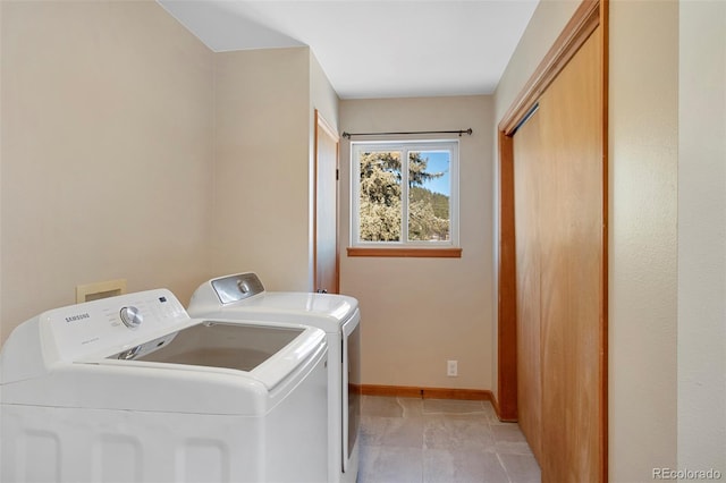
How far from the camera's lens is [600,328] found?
105cm

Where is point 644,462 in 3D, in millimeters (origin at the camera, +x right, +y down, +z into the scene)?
(684, 535, 862)

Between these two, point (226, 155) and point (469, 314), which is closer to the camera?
point (226, 155)

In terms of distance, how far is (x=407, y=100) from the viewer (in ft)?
9.36

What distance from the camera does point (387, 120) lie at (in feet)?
9.41

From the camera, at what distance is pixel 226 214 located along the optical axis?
2.12m

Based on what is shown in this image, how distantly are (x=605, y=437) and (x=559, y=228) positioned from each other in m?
0.81

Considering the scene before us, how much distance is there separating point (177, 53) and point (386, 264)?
6.34 ft

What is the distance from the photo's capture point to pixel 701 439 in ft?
2.39

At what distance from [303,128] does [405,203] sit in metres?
1.18

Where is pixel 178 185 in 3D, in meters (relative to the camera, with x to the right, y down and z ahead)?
(-0.94, -0.29, 1.81)

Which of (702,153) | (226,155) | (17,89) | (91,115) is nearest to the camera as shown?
(702,153)

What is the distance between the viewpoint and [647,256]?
858 millimetres

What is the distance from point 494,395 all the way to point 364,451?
3.71 ft

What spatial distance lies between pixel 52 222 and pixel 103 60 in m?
0.66

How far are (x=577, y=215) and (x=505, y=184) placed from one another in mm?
1193

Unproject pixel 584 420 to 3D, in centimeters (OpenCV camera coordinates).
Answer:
(80, 64, 128)

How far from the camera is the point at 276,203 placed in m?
2.09

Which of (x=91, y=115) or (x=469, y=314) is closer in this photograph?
(x=91, y=115)

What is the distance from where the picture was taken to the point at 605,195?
1.05 metres

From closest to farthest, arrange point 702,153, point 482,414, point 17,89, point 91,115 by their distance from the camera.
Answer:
point 702,153
point 17,89
point 91,115
point 482,414

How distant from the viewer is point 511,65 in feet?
7.16

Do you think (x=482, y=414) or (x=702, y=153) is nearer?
(x=702, y=153)
